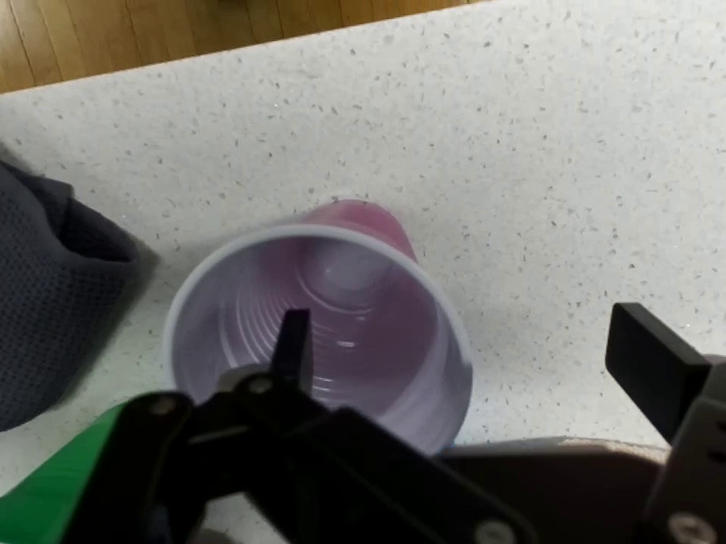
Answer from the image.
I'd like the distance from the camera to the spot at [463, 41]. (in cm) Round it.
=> 24 centimeters
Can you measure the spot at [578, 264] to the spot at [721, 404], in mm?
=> 175 millimeters
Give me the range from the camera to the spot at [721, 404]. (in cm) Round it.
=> 10 centimeters
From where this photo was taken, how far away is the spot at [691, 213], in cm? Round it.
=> 26 centimeters
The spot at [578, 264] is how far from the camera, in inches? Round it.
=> 11 inches
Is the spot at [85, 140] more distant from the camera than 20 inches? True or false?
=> false
